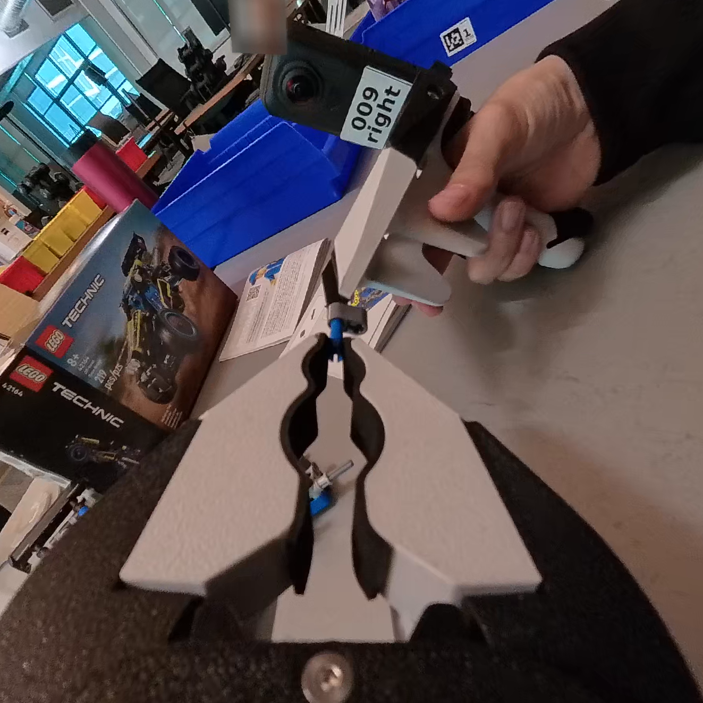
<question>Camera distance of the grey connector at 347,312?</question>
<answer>15.5 cm.</answer>
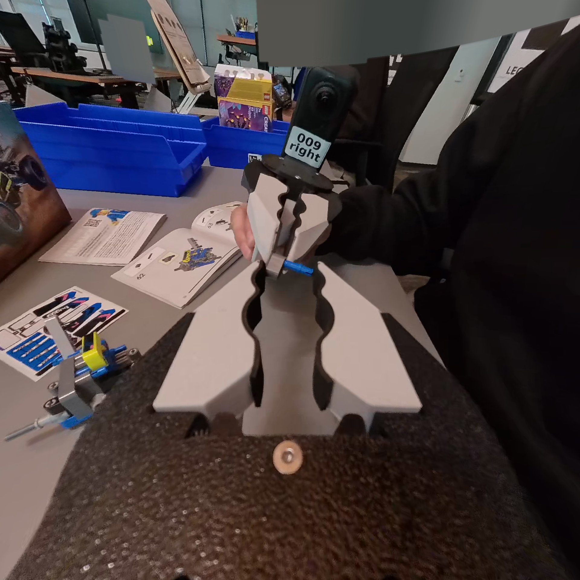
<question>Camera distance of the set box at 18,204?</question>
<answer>27.8 cm.</answer>
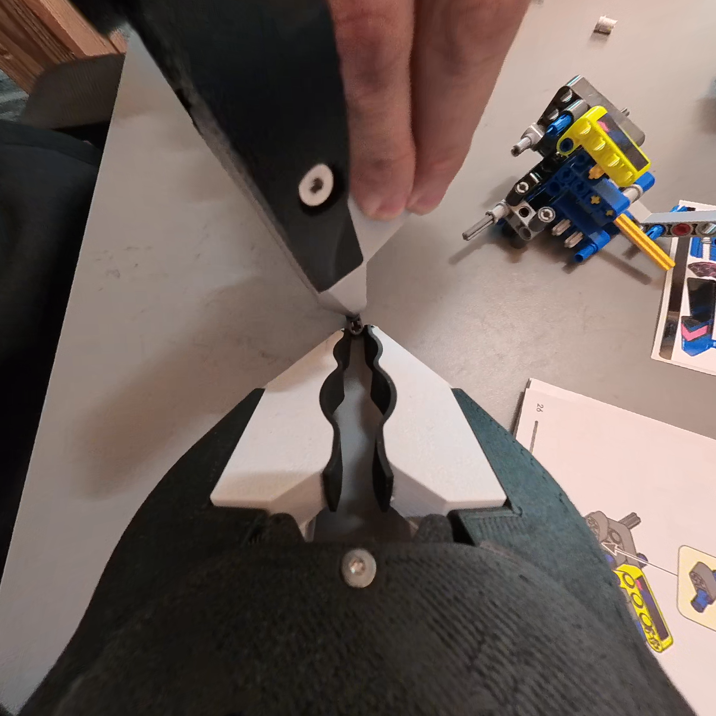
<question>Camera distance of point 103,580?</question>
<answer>5.2 cm.</answer>
